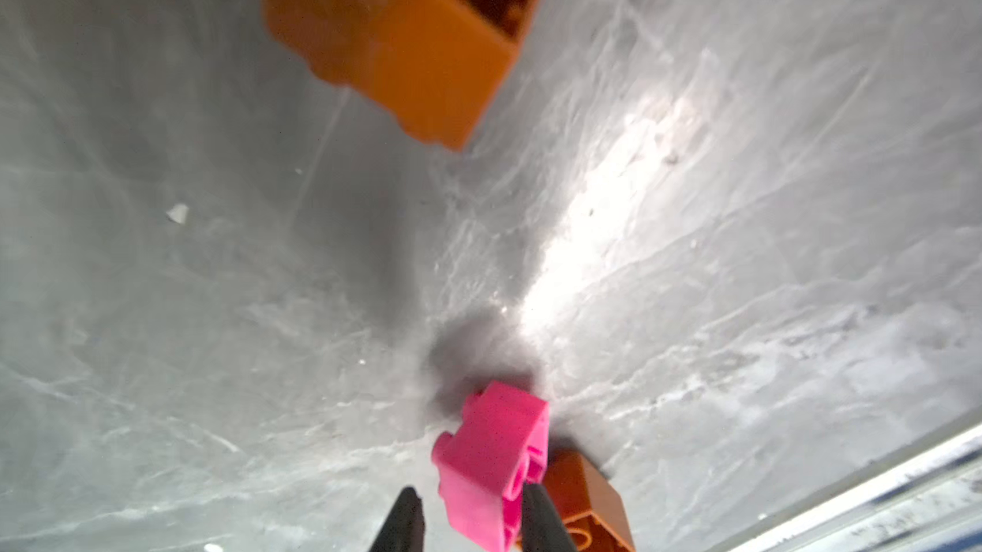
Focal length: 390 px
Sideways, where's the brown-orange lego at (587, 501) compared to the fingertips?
35 millimetres to the right
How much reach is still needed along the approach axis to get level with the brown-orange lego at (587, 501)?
Approximately 17 millimetres
